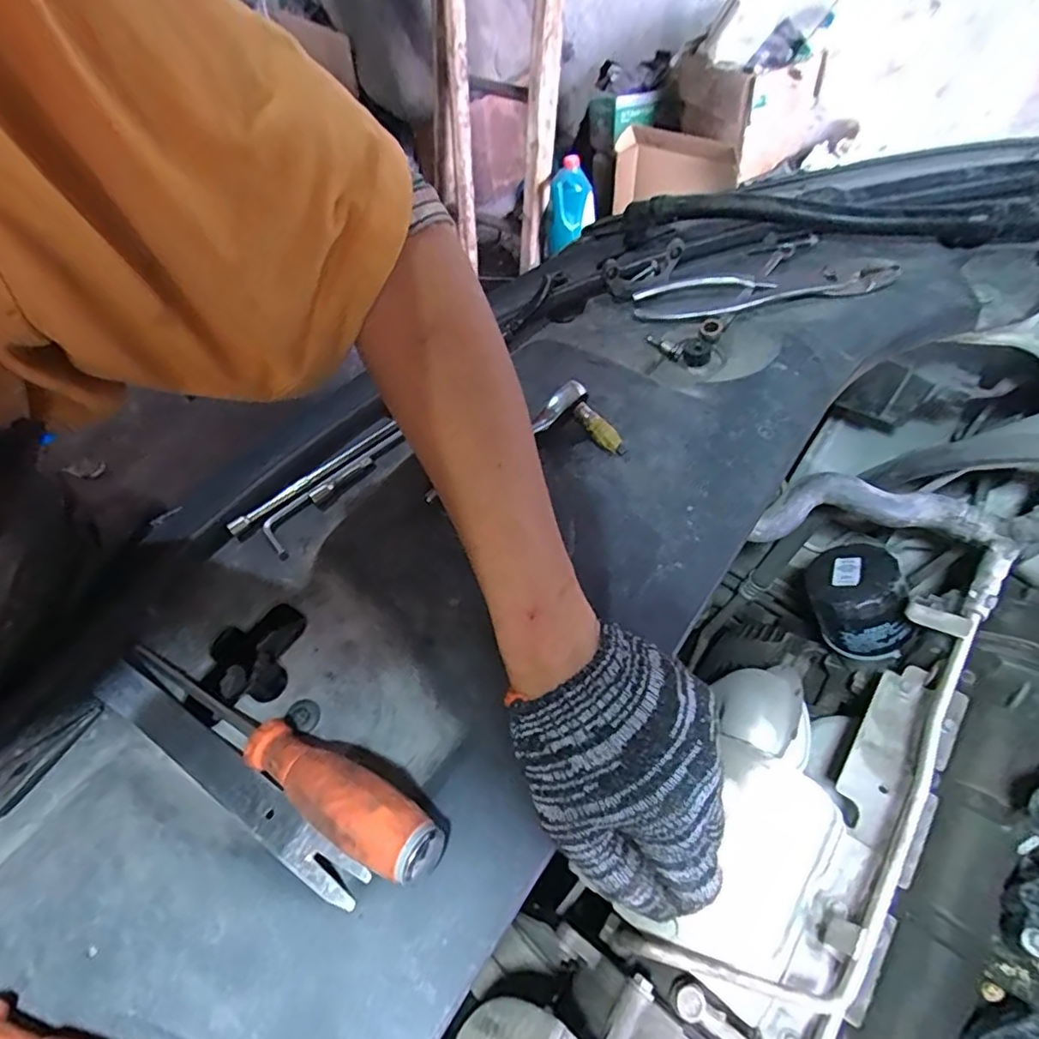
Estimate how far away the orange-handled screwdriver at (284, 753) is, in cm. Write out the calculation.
Edge pixels: (135, 647), (432, 869)
True size across the view ≈ 19.5 cm
Apparent size = √((432 - 135)² + (869 - 647)²) = 371 px
Focal length ≈ 580 px
Distance = focal length × true size / apparent size = 580 × 19.5 / 371 = 30.5 cm
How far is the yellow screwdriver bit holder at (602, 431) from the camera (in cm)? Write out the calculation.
Edge pixels: (575, 406), (622, 454)
True size across the view ≈ 4.4 cm
Apparent size = √((622 - 575)² + (454 - 406)²) = 67 px
Distance = focal length × true size / apparent size = 580 × 4.4 / 67 = 38.1 cm
